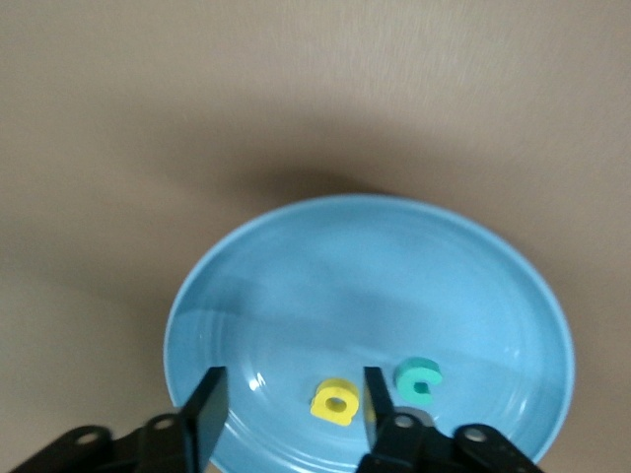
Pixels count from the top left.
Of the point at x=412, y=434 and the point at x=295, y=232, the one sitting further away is the point at x=295, y=232.
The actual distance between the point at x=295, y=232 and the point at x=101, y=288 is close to 4.7 in.
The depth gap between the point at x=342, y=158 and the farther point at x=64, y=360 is 2.5 in.
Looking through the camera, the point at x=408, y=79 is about 6.3 in away.
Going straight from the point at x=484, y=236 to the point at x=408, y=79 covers 2.9 in.
